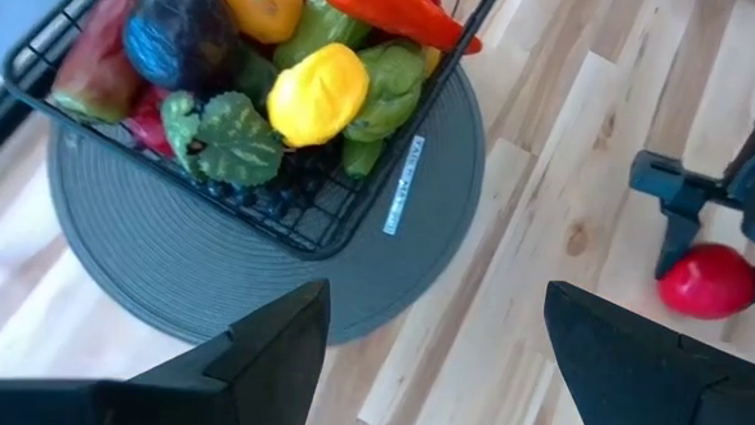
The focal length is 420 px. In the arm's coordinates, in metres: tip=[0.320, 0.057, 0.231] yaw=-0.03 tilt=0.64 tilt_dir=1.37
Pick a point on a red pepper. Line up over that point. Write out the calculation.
Red pepper: at (143, 122)
Spot straight below the gripper: (386, 333)
Error right in the image ≈ -0.166 m
Error up in the image ≈ 0.130 m
Image right, in the arm's axes = (cos(yaw), sin(yaw)) = (cos(-0.03), sin(-0.03)) = (1.000, -0.030)
Image up, in the arm's axes = (-sin(yaw), cos(yaw)) = (0.030, 1.000)
Move = error right × image right + error up × image up = -0.166 × (1.000, -0.030) + 0.130 × (0.030, 1.000) = (-0.162, 0.135) m
Goal = tip + move = (0.320, 0.057) + (-0.162, 0.135) = (0.158, 0.192) m
Distance to move = √((-0.162)² + 0.135²) = 0.211 m
Already lined up (within 0.02 m)? 0.211 ≥ 0.02, so no
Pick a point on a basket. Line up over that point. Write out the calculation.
Basket: at (312, 231)
Spot straight below the gripper: (386, 333)
Error right in the image ≈ -0.062 m
Error up in the image ≈ 0.082 m
Image right, in the arm's axes = (cos(yaw), sin(yaw)) = (cos(-0.03), sin(-0.03)) = (1.000, -0.030)
Image up, in the arm's axes = (-sin(yaw), cos(yaw)) = (0.030, 1.000)
Move = error right × image right + error up × image up = -0.062 × (1.000, -0.030) + 0.082 × (0.030, 1.000) = (-0.060, 0.084) m
Goal = tip + move = (0.320, 0.057) + (-0.060, 0.084) = (0.260, 0.141) m
Distance to move = √((-0.060)² + 0.084²) = 0.103 m
Already lined up (within 0.02 m)? 0.103 ≥ 0.02, so no
